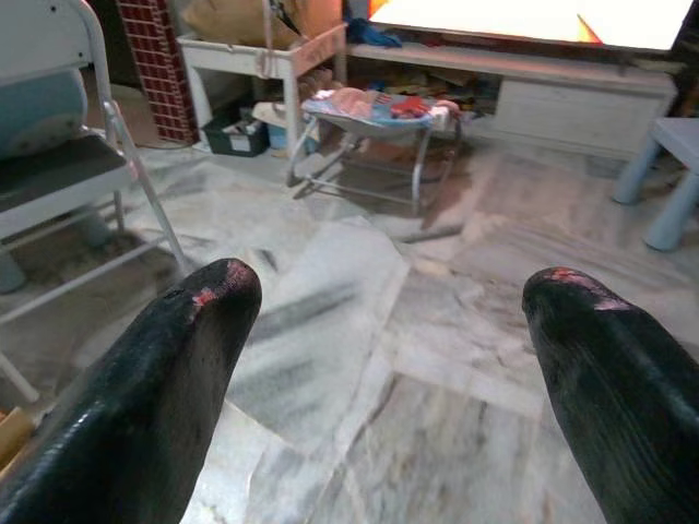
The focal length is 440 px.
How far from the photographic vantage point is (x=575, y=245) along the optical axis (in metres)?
1.249

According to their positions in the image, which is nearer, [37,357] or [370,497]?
[370,497]

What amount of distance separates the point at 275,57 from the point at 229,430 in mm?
1139

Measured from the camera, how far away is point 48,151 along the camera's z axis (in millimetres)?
896

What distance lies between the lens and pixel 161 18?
1.510 metres

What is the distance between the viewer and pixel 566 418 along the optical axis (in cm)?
9.1

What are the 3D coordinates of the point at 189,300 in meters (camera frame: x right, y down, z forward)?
(-0.027, 0.007, 0.076)

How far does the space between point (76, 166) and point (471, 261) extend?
3.079ft

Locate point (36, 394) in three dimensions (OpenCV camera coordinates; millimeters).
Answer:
(-622, 271, 893)

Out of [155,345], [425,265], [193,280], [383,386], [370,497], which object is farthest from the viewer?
[425,265]

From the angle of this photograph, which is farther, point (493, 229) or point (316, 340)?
point (493, 229)

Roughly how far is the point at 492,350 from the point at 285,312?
48.1 centimetres

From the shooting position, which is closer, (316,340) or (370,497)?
(370,497)

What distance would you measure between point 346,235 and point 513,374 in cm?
60.1

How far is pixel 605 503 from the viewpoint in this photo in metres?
0.077

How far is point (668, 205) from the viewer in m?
1.170

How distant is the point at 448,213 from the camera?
1.376 metres

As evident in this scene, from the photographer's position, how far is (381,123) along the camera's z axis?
1.112 meters

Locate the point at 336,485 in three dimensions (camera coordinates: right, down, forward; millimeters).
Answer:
(-19, 391, 770)

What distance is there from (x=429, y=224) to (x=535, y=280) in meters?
1.260

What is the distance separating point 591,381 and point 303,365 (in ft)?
2.998

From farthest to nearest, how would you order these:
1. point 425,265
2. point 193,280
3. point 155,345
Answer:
1. point 425,265
2. point 193,280
3. point 155,345

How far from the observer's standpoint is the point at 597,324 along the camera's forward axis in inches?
2.85
